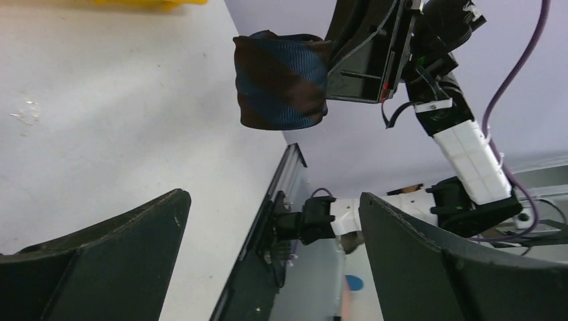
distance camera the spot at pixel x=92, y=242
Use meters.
Approximately 0.079 m
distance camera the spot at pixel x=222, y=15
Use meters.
Approximately 0.638 m
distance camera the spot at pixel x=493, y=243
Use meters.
Approximately 0.627 m
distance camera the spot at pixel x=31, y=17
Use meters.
Approximately 0.290 m
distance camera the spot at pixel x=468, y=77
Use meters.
Approximately 0.681 m
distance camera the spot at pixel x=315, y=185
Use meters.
Approximately 0.974 m
